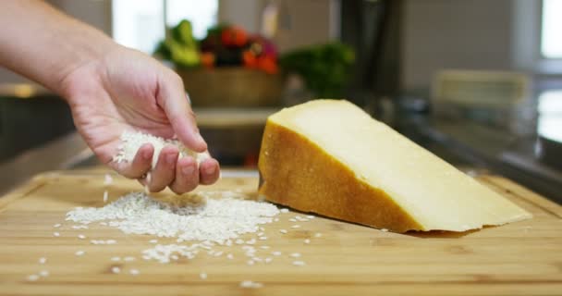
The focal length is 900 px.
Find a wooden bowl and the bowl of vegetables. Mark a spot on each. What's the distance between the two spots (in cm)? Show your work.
Wooden bowl: pixel (232, 87), depth ~ 217.8 cm
Bowl of vegetables: pixel (225, 67), depth ~ 218.6 cm
Gap in the image plane ~ 5.3 cm
Depth gap = 218.6 - 217.8 = 0.8 cm
Straight-line distance = sqrt(gap in the image plane**2 + depth gap**2) = sqrt(5.3**2 + 0.8**2) = 5.4 cm
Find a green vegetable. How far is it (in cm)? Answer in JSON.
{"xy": [322, 67], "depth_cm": 218.4}
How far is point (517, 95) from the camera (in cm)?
174.2
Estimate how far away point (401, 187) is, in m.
1.20
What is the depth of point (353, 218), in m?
1.21
